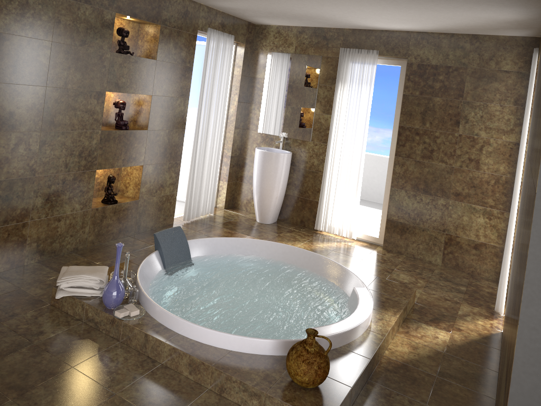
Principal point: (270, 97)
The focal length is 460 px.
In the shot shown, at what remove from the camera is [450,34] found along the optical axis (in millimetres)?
4967

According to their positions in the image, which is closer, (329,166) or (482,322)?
(482,322)

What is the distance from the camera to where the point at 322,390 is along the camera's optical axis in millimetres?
2343

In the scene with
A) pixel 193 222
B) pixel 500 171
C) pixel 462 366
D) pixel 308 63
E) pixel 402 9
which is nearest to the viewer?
pixel 462 366

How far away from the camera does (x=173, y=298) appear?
3.21 metres

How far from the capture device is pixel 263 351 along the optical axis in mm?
2593

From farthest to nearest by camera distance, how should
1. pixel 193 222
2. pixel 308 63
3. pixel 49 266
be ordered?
pixel 308 63 > pixel 193 222 > pixel 49 266

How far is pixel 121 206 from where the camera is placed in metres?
4.44

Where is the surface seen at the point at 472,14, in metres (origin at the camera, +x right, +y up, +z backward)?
(1.75, 0.72, -3.95)

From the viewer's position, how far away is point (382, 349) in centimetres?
294

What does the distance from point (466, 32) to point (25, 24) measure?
4145mm

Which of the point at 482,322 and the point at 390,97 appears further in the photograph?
the point at 390,97

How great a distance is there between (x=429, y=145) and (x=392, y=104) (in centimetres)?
1559

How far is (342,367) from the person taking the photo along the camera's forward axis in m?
2.57

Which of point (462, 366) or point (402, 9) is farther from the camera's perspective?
point (402, 9)

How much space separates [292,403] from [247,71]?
14.3 ft

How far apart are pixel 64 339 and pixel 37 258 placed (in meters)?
1.21

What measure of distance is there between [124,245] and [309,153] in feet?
7.94

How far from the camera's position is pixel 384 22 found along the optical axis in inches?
191

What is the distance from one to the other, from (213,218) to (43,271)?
227 centimetres

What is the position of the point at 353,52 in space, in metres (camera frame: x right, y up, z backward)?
(0.99, 0.55, -5.45)

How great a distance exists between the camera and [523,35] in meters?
4.60

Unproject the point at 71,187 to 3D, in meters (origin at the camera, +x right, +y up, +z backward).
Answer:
(-1.71, -0.77, -3.91)
